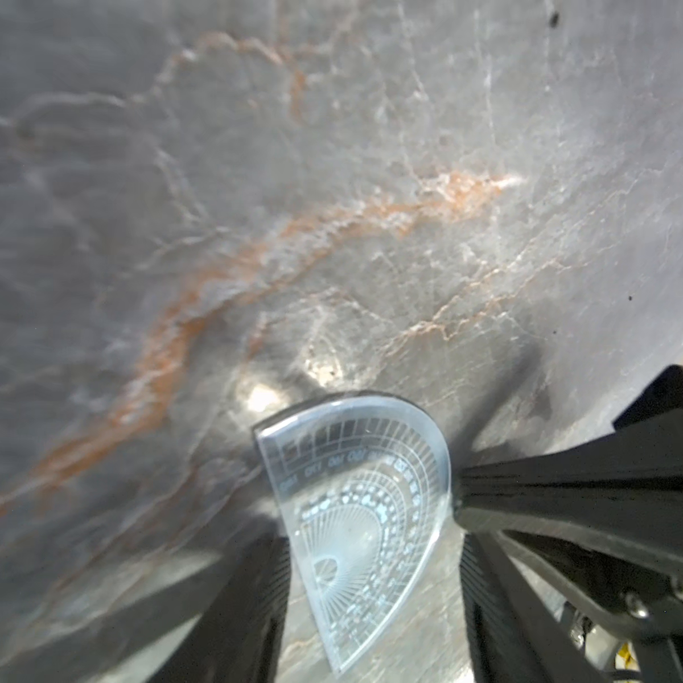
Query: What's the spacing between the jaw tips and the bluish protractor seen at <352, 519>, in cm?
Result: 1.6
